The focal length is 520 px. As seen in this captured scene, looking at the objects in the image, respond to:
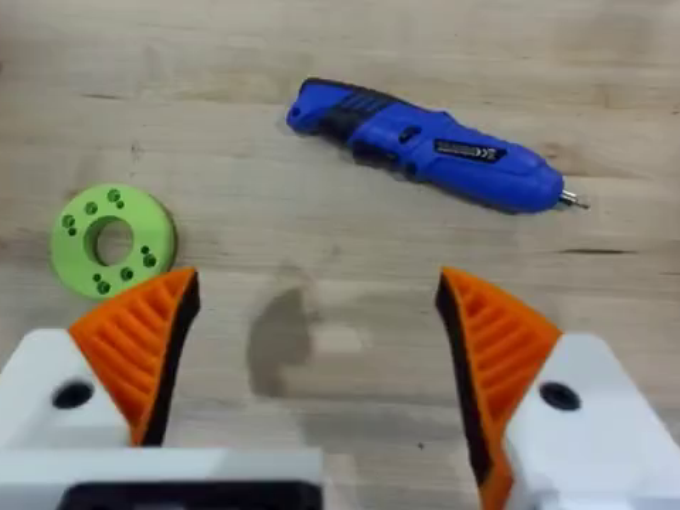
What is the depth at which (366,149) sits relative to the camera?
384mm

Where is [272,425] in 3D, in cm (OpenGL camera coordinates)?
(-5.0, -12.6, -38.1)

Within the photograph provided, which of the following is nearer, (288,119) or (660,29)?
(288,119)

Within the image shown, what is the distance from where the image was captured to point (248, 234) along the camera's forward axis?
0.40 m

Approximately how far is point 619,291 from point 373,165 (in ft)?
0.69

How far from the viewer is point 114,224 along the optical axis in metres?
0.39

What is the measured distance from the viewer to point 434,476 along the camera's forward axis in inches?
15.12

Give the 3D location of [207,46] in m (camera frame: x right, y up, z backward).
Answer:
(-0.109, 0.172, -0.417)

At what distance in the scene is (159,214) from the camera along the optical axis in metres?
0.38

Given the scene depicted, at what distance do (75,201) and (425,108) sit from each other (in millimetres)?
281

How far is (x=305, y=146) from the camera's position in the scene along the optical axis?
0.41 meters

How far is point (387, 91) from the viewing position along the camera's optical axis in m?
0.42

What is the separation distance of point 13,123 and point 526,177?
397 millimetres

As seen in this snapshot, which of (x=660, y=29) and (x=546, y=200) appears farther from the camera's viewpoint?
(x=660, y=29)

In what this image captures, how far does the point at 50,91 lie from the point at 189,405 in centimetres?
27.6

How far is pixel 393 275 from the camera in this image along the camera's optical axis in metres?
0.40

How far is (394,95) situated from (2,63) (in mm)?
323

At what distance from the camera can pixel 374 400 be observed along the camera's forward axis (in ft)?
1.27

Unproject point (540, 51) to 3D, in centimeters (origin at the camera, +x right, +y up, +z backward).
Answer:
(16.2, 16.6, -43.3)

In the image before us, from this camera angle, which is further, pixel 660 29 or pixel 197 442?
pixel 660 29

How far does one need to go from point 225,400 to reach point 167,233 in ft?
0.43
